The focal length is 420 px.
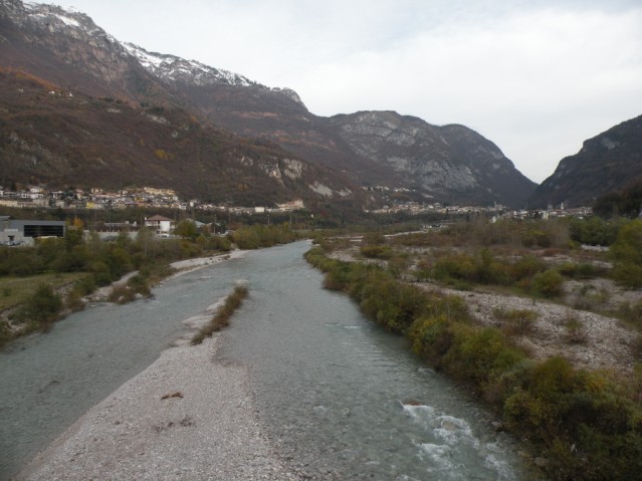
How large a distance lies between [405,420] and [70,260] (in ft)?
123

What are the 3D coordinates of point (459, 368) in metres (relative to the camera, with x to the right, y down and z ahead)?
(4.31, 3.97, 13.11)

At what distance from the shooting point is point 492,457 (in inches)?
346

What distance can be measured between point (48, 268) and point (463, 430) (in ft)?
131

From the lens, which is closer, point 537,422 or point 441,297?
point 537,422

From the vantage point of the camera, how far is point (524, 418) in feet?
31.5

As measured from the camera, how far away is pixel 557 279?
85.0 ft

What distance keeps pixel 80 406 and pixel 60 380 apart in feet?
8.70

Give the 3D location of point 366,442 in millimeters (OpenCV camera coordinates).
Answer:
(1019, 4555, 9507)

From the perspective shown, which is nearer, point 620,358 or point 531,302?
point 620,358

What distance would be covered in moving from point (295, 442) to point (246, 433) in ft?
4.22

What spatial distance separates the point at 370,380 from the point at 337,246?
54.7 m

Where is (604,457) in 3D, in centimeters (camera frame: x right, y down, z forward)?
(516, 395, 768)

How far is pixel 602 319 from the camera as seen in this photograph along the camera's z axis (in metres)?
18.9

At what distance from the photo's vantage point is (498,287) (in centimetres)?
2953

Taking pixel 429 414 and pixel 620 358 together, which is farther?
pixel 620 358

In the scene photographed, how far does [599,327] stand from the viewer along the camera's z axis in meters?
17.5

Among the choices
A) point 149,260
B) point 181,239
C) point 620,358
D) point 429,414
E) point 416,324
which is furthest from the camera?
point 181,239

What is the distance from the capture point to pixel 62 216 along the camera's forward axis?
7457 cm

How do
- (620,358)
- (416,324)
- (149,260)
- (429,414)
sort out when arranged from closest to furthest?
(429,414) → (620,358) → (416,324) → (149,260)

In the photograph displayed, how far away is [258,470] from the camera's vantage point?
8.43m

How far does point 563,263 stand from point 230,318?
1114 inches

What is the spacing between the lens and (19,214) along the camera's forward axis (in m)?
68.3
